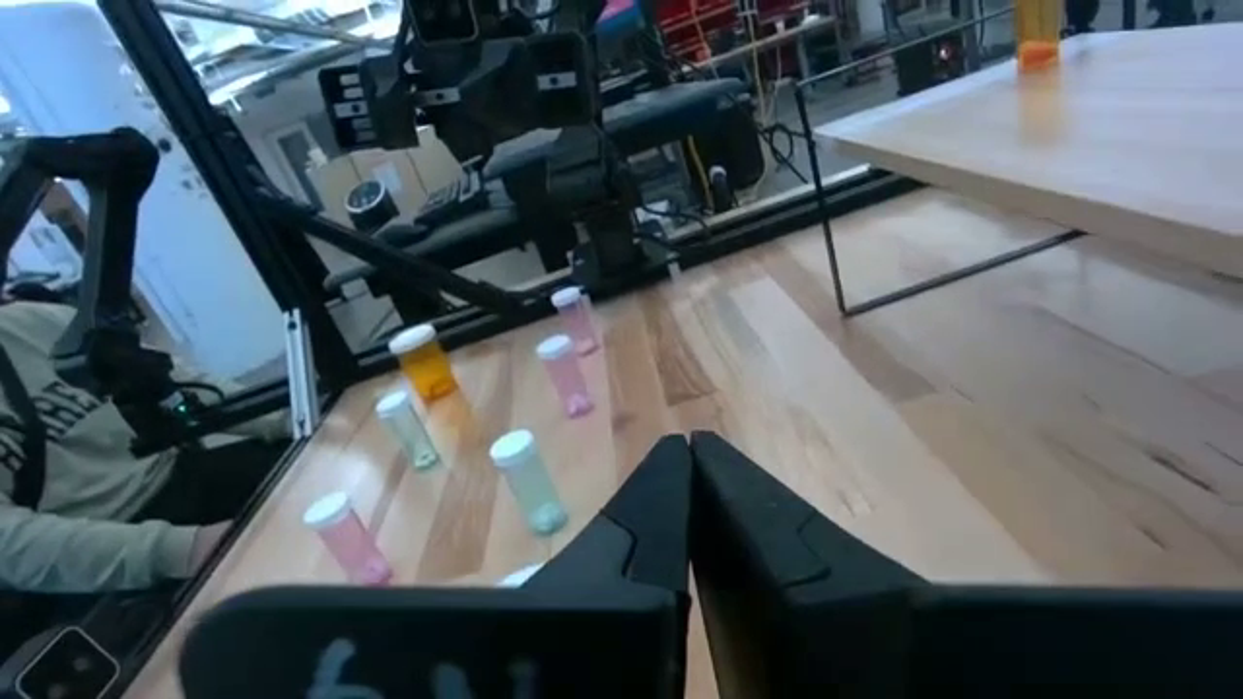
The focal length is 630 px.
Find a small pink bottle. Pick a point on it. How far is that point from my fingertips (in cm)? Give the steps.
Where the fingertips would meet: at (691, 458), depth: about 10.9 cm
Small pink bottle: at (554, 350), depth: about 47.7 cm
Ahead = object depth - fingertip depth = 47.7 - 10.9 = 36.8 cm
Right of the fingertips: about -6.8 cm
Down from the fingertips: about -1.9 cm
Distance = sqrt(ahead^2 + right^2 + down^2) = sqrt(36.8^2 + (-6.8)^2 + (-1.9)^2) = 37.5 cm
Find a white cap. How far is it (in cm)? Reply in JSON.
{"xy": [511, 449], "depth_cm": 35.9}
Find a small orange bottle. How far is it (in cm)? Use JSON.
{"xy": [1038, 35], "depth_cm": 37.9}
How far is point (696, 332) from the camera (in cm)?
57.0
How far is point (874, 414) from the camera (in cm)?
38.2
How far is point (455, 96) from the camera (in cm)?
43.4
